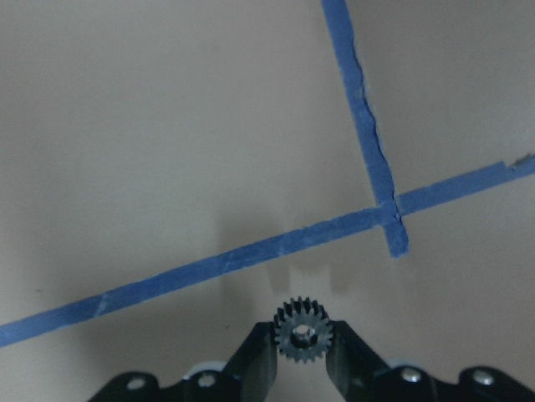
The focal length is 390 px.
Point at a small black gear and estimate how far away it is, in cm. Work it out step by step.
Position in the image: (303, 328)
Opposite edges: (302, 298), (305, 362)
Size in the image = sqrt((305 - 302)^2 + (362 - 298)^2) = 64 px
True size: about 2.3 cm
Distance = focal length * true size / size in the image = 390 * 2.3 / 64 = 14.0 cm
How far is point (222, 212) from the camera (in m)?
0.176
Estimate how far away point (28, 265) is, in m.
0.178
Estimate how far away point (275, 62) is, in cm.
16.5
